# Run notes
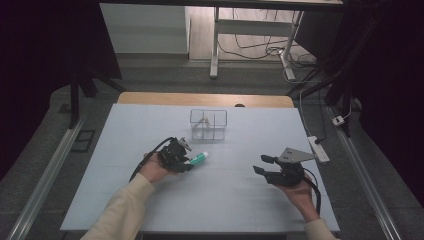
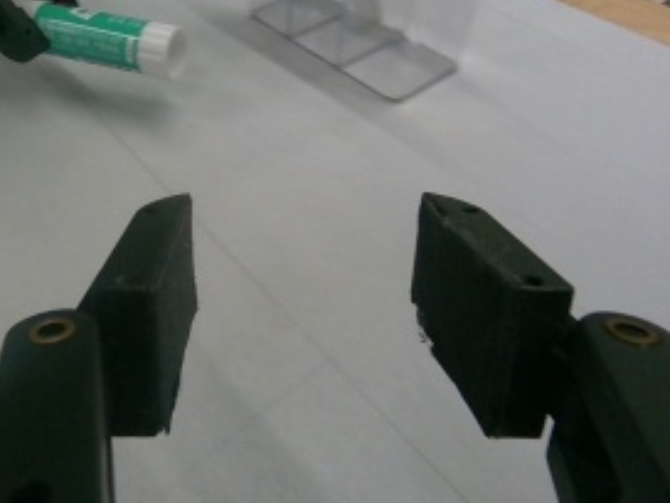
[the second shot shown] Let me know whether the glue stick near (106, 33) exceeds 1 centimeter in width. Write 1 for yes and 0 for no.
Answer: 1
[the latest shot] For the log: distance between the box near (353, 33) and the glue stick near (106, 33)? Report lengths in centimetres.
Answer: ~12.4 centimeters
